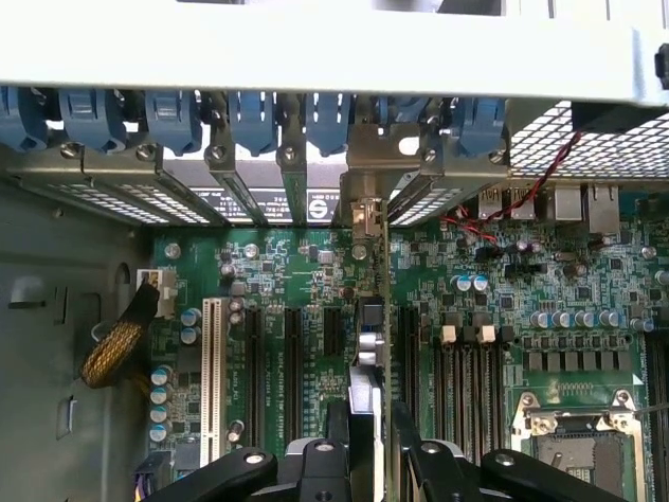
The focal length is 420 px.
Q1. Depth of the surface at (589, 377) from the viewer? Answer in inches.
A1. I'd say 9.1 inches.

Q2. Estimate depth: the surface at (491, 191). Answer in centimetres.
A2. Looks like 21.9 centimetres.

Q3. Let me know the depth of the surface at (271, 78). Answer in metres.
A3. 0.079 metres, roughly.

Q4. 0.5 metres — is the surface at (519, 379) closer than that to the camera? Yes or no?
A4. yes

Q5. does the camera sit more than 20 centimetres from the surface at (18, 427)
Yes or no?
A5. no

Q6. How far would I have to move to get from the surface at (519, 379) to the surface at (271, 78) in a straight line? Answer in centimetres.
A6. ~21.5 centimetres

